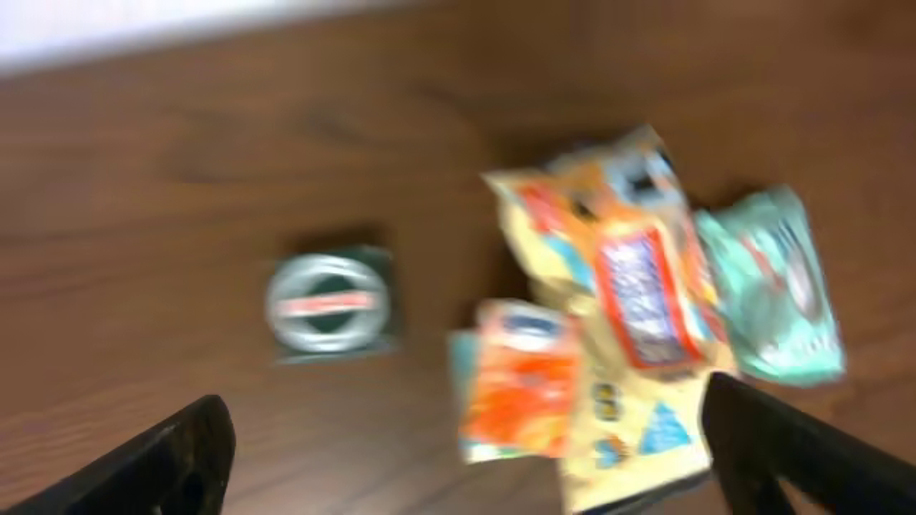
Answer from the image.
For alignment with the small green packet at (754, 235), the direction of travel is right.
Moving straight along its axis, the tool tip reaches the level of the small green packet at (754, 235) after 19 cm.
